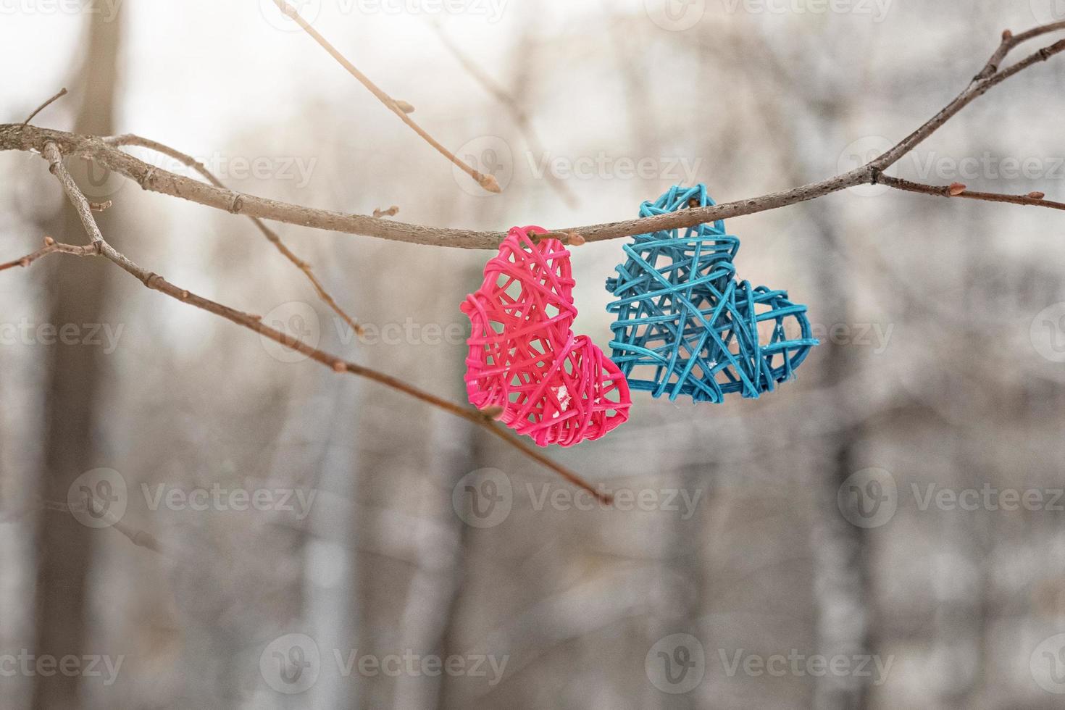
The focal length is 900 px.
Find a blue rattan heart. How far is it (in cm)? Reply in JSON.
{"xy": [700, 314], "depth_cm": 23.5}
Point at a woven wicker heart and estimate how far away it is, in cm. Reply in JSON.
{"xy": [538, 348], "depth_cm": 22.6}
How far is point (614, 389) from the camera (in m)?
0.235
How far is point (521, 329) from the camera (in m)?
0.215
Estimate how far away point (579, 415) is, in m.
0.224
